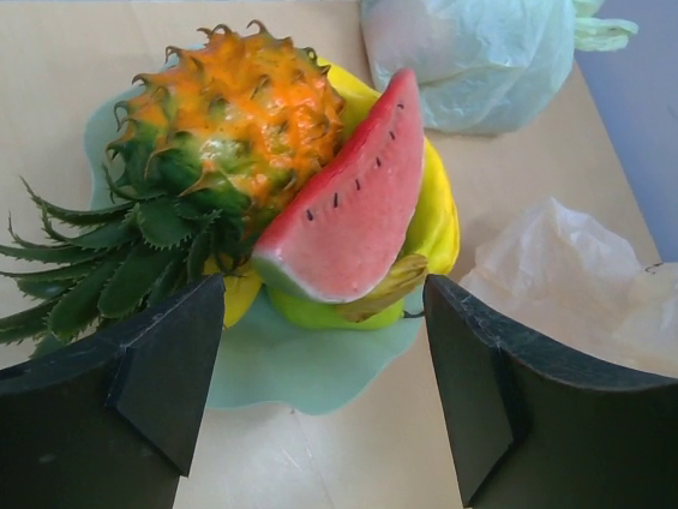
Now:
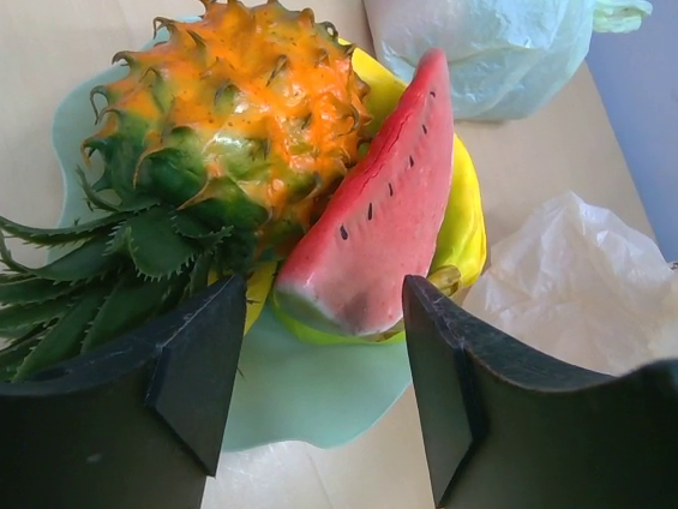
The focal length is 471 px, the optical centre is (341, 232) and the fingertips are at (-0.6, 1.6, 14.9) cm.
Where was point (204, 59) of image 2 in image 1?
[203, 79]
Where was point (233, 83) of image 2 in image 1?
[224, 97]
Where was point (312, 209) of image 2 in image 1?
[292, 200]
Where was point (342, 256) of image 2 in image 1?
[308, 234]
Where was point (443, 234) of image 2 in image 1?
[414, 228]
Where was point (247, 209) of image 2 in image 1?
[235, 197]
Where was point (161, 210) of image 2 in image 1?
[167, 199]
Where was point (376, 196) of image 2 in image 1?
[341, 188]
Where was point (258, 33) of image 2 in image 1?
[247, 57]
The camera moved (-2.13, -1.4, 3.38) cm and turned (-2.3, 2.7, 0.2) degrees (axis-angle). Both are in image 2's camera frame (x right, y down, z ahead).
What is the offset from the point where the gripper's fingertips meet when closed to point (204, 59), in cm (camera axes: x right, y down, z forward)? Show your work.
In image 1: (203, 79)
Lens distortion: small
Without the rotation = (203, 79) rotated by (2.3, -2.7, -0.2) degrees = (176, 56)
Disparity in x = 176 - 204 = -28 px
Pixels from centre = 176 - 341 = -165 px
Depth = (focal length * move right - pixels from centre * move ahead) / disparity = (471 * (-2.13) - (-165) * 3.38) / (-28) = (-1003.23 - (-557.7)) / (-28) = -445.53 / (-28) = 15.9 cm
Right of the camera = (x - centre x) * depth / focal length = (204 - 341) * 15.9 / 471 = -4.6 cm
Down from the camera = (y - centre y) * depth / focal length = (59 - 232) * 15.9 / 471 = -5.8 cm
From the fingertips = (right, down, depth) - fingertips = (-4.6, -5.8, 15.9) - (-0.6, 1.6, 14.9) = (-4.0, -7.4, 1.0) cm
Would the fingertips close on that exact spot? no
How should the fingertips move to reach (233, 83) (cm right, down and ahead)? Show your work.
In image 1: (224, 97)
Lens distortion: small
Without the rotation = (224, 97) rotated by (2.3, -2.7, -0.2) degrees = (198, 75)
Disparity in x = 198 - 233 = -35 px
Pixels from centre = 198 - 341 = -143 px
Depth = (focal length * move right - pixels from centre * move ahead) / disparity = (471 * (-2.13) - (-143) * 3.38) / (-35) = (-1003.23 - (-483.34)) / (-35) = -519.89 / (-35) = 14.9 cm
Right of the camera = (x - centre x) * depth / focal length = (233 - 341) * 14.9 / 471 = -3.4 cm
Down from the camera = (y - centre y) * depth / focal length = (83 - 232) * 14.9 / 471 = -4.7 cm
From the fingertips = (right, down, depth) - fingertips = (-3.4, -4.7, 14.9) - (-0.6, 1.6, 14.9) = (-2.8, -6.3, 0.0) cm
Would the fingertips close on that exact spot? no
